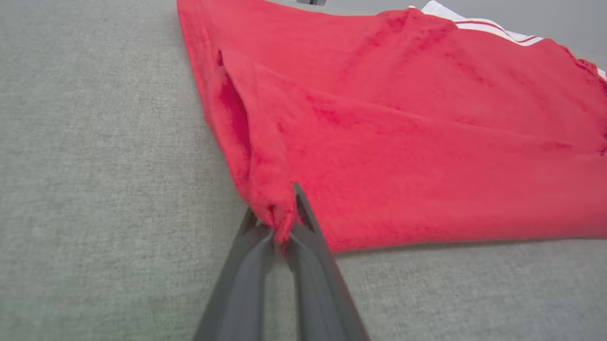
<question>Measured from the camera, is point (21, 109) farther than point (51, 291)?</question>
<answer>Yes.</answer>
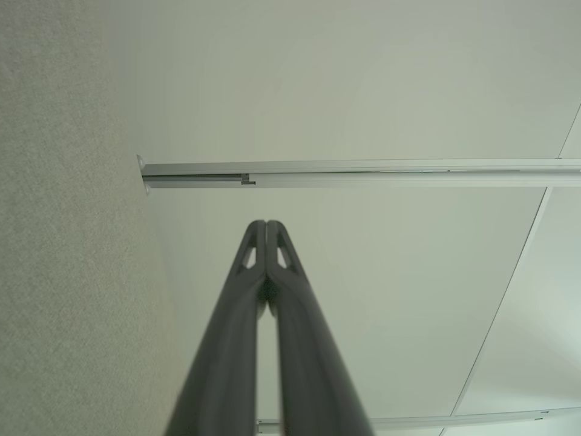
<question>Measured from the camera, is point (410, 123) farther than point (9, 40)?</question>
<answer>Yes.</answer>
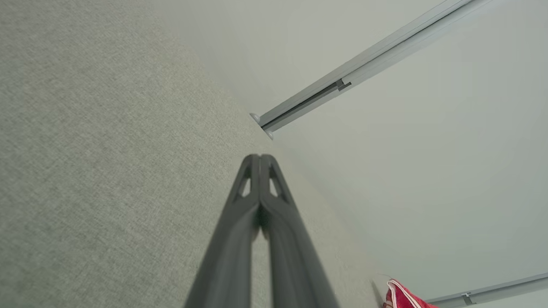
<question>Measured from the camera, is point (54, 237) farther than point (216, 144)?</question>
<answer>No.</answer>
